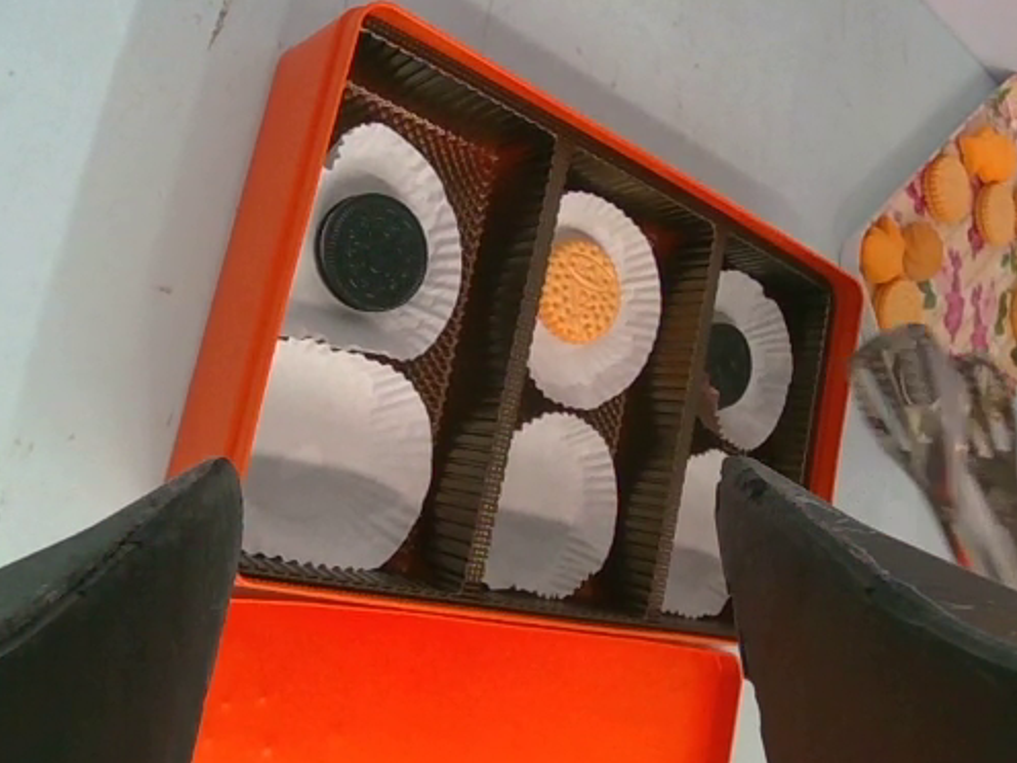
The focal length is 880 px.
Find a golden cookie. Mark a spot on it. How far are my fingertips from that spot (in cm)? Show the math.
Where the fingertips would meet: pixel (476, 477), depth ~ 14.9 cm
Golden cookie: pixel (581, 286), depth ~ 40.8 cm
Ahead = object depth - fingertip depth = 40.8 - 14.9 = 25.9 cm
Right of the fingertips ~ 4.6 cm
Down from the fingertips ~ -5.7 cm
Total distance = sqrt(ahead**2 + right**2 + down**2) = sqrt(25.9**2 + 4.6**2 + (-5.7)**2) = 26.9 cm
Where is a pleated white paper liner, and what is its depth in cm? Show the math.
Location: (376, 165)
Opposite edges: (360, 349), (411, 146)
Span in pixels = sqrt((411 - 360)**2 + (349 - 146)**2) = 209 px
Real span ~ 8.6 cm
Distance = focal length * real span / span in pixels = 880 * 8.6 / 209 = 36.2 cm
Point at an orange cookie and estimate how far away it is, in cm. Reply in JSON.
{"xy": [925, 255], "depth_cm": 60.4}
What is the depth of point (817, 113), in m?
0.543
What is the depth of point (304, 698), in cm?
34.0
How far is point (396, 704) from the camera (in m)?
0.364
